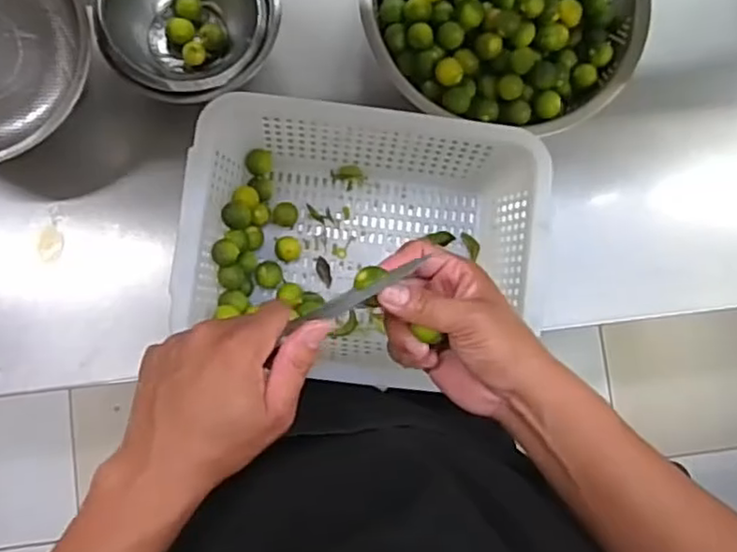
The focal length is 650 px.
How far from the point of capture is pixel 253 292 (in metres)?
0.643

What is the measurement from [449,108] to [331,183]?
13.7 cm

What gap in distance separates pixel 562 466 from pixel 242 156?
0.400 metres

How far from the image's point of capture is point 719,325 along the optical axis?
1583 millimetres

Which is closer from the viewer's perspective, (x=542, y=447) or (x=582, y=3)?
(x=542, y=447)

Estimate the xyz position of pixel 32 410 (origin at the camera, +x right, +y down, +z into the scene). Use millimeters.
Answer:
(-705, 281, 1377)

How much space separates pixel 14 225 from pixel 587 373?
1.323 m

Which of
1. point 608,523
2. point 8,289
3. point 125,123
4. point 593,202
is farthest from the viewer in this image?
point 593,202

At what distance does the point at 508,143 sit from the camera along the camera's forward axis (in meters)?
0.589

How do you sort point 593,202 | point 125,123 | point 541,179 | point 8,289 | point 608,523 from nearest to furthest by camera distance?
point 608,523 → point 541,179 → point 8,289 → point 125,123 → point 593,202

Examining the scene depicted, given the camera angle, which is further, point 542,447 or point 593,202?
point 593,202

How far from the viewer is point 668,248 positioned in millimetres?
773

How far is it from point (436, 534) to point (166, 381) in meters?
0.196

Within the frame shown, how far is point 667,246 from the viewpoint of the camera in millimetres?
774

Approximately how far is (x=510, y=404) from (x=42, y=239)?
0.485 metres

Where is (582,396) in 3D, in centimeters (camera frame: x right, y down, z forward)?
(13.9, 7.8, 42.8)

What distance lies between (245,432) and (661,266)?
57.8 cm

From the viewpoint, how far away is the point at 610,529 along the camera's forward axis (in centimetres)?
42.1

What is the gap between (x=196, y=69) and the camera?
651 millimetres

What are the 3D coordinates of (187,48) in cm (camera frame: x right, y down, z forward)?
(-17.7, -22.4, 63.7)

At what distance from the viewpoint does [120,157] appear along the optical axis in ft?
2.405

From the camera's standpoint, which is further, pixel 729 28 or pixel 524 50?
pixel 729 28

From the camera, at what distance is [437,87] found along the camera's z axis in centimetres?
61.8
